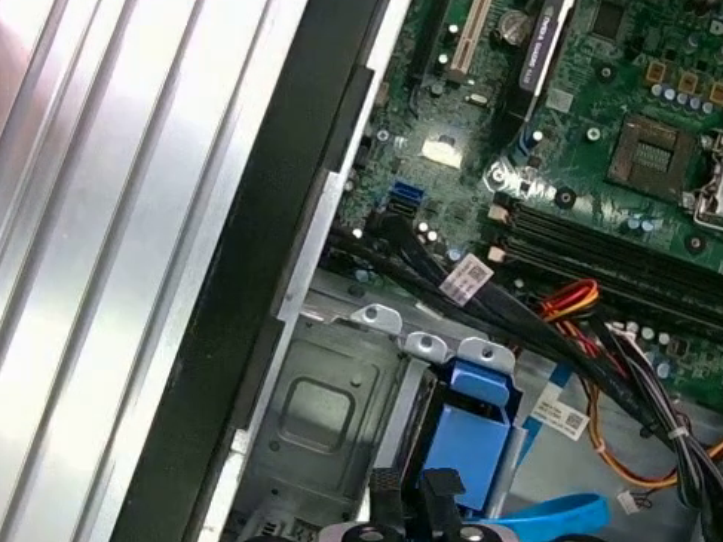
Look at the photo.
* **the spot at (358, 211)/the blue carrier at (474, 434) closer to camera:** blue carrier at (474, 434)
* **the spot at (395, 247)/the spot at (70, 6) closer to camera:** spot at (395, 247)
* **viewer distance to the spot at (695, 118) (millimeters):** 320
